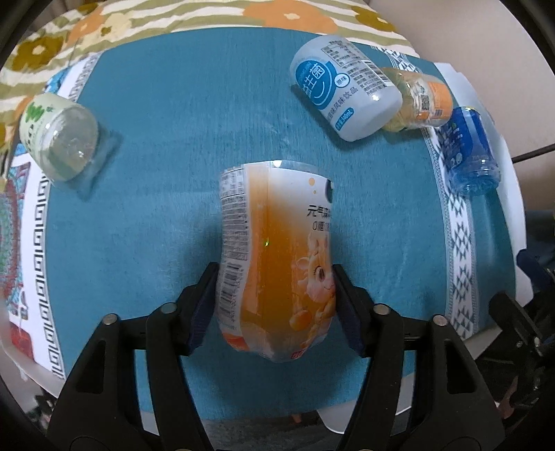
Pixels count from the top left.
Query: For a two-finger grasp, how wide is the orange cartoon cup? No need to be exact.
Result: approximately 47mm
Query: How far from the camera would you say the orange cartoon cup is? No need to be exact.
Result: approximately 77mm
